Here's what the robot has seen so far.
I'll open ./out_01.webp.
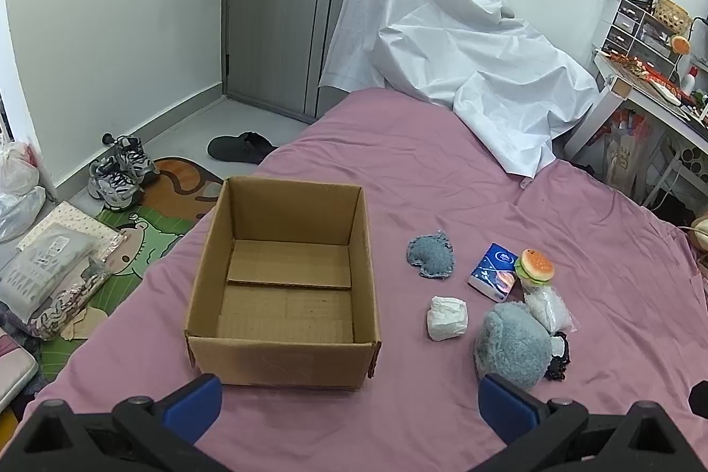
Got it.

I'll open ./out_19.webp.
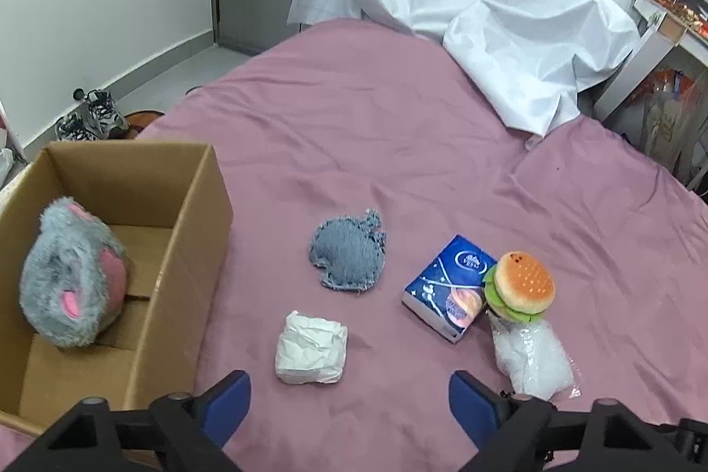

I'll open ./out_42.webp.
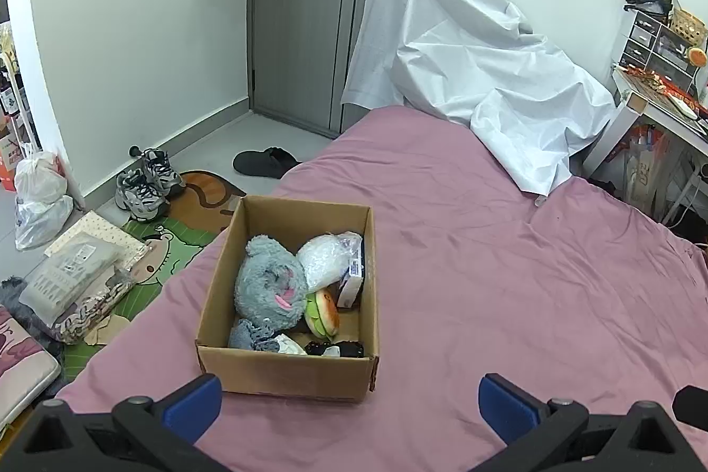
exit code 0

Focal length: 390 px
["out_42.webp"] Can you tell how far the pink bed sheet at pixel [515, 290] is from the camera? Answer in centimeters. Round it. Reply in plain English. It's 49 centimetres away.
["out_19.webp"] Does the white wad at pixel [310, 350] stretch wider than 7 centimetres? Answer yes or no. No
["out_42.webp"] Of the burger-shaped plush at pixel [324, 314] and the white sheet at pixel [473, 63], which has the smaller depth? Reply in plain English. The nearer one is the burger-shaped plush.
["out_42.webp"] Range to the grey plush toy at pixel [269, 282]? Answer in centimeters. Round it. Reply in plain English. About 41 centimetres from the camera.
